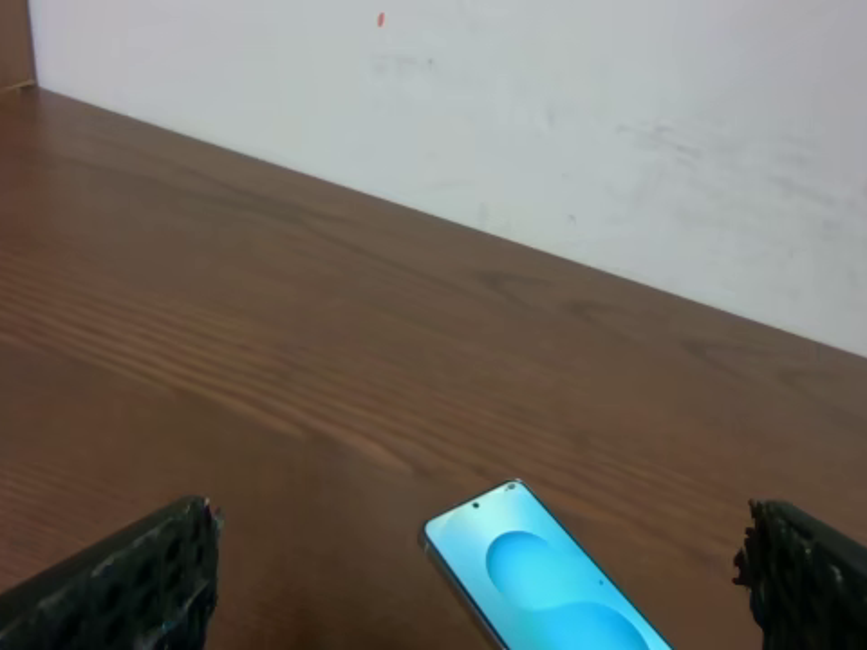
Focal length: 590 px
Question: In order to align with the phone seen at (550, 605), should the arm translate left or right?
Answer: Right.

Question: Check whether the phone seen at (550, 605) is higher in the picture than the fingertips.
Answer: No.

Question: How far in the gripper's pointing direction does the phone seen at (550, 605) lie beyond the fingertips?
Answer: Approx. 0.111 meters.

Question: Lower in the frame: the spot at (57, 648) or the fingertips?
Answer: The spot at (57, 648).

